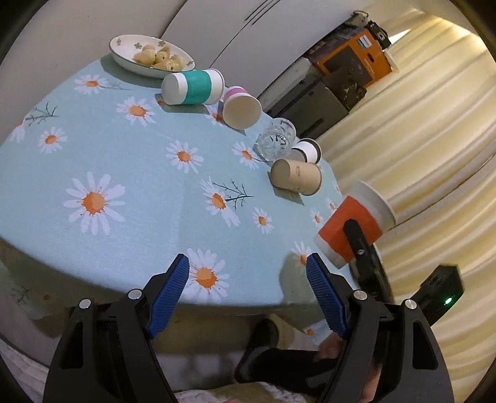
**Question:** the move from the brown cup at x=291, y=175 to the orange-banded paper cup at x=364, y=206 in camera left/right, up/down, forward/back? Give it in inches. Positive means right and down and forward. Answer in JSON.
**Answer:** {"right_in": 2.0, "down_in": 2.1, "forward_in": -5.5}

**Question:** Which way across the photo must the pink cup at x=241, y=111 be dragged so that it reaches the orange-banded paper cup at x=364, y=206? Answer right or left. Answer in JSON.
**Answer:** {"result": "right"}

**Question:** which way does the pink cup at x=241, y=111 move in the image to get to the orange-banded paper cup at x=364, y=206, up or down? Answer in JSON.
**Answer:** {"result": "down"}

**Question:** Compared with the pink cup at x=241, y=111, is the orange-banded paper cup at x=364, y=206 farther from the camera or closer to it? Answer in JSON.
**Answer:** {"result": "closer"}

**Question:** Does the brown cup at x=291, y=175 come in wider than 3.8 inches? Answer in JSON.
**Answer:** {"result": false}

